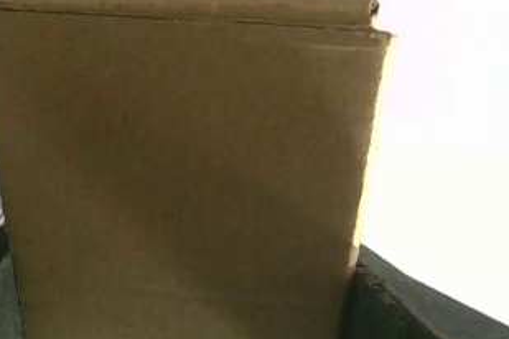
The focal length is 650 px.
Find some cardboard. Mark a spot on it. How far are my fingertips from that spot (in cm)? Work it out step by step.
Where the fingertips would meet: at (177, 230), depth ≈ 14.9 cm
Cardboard: at (182, 56), depth ≈ 9.2 cm
Forward = object depth - fingertip depth = 9.2 - 14.9 = -5.7 cm
Right of the fingertips ≈ 0.1 cm
Down from the fingertips ≈ -3.2 cm
Straight-line distance = sqrt(forward^2 + right^2 + down^2) = sqrt((-5.7)^2 + 0.1^2 + (-3.2)^2) = 6.5 cm
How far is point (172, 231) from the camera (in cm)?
10.8
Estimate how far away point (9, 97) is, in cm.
10.0
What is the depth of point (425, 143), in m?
0.857
